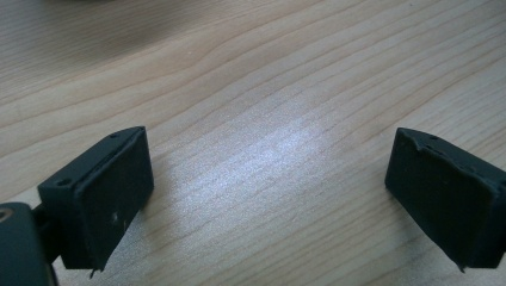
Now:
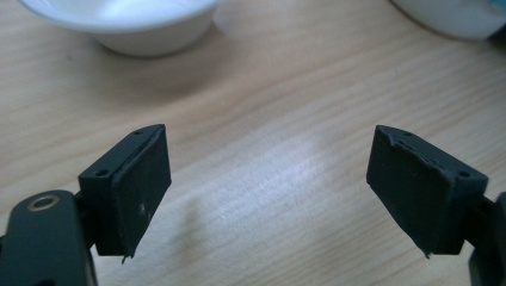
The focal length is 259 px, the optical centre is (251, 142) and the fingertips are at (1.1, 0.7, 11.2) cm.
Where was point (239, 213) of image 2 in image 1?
[209, 191]
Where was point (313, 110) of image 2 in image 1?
[304, 57]
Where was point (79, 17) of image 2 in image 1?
out of view
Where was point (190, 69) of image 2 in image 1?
[147, 13]
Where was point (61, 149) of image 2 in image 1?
out of view
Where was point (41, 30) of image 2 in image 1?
out of view
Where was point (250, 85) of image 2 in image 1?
[223, 29]
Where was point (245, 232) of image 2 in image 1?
[216, 216]
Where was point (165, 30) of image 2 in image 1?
out of view
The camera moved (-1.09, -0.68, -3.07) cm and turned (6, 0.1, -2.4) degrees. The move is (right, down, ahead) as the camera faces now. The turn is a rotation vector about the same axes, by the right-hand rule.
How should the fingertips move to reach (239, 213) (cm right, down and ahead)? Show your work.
Same point in image 1: (209, 191)
Lens distortion: small
Without the rotation = (209, 191) rotated by (-6, -0.1, 2.4) degrees = (205, 218)
Parallax in x = 205 - 239 = -34 px
Pixels from centre = 205 - 251 = -46 px
Depth = (focal length * move right - pixels from centre * move ahead) / parallax = (259 * (-1.09) - (-46) * (-3.07)) / (-34) = (-282.31 - 141.22) / (-34) = -423.53 / (-34) = 12.5 cm
Right of the camera = (x - centre x) * depth / focal length = (239 - 251) * 12.5 / 259 = -0.6 cm
Down from the camera = (y - centre y) * depth / focal length = (213 - 142) * 12.5 / 259 = 3.4 cm
From the fingertips = (right, down, depth) - fingertips = (-0.6, 3.4, 12.5) - (1.1, 0.7, 11.2) = (-1.7, 2.7, 1.3) cm
Between the fingers? no
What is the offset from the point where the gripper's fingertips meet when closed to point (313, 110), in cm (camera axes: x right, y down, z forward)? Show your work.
Same point in image 1: (304, 57)
Lens distortion: small
Without the rotation = (304, 57) rotated by (-6, -0.1, 2.4) degrees = (305, 88)
Parallax in y = 88 - 110 = -22 px
Pixels from centre = 88 - 142 = -54 px
Depth = (focal length * move down - pixels from centre * move ahead) / parallax = (259 * (-0.68) - (-54) * (-3.07)) / (-22) = (-176.12 - 165.78) / (-22) = -341.9 / (-22) = 15.5 cm
Right of the camera = (x - centre x) * depth / focal length = (313 - 251) * 15.5 / 259 = 3.7 cm
Down from the camera = (y - centre y) * depth / focal length = (110 - 142) * 15.5 / 259 = -1.9 cm
From the fingertips = (right, down, depth) - fingertips = (3.7, -1.9, 15.5) - (1.1, 0.7, 11.2) = (2.6, -2.6, 4.3) cm
Between the fingers? no
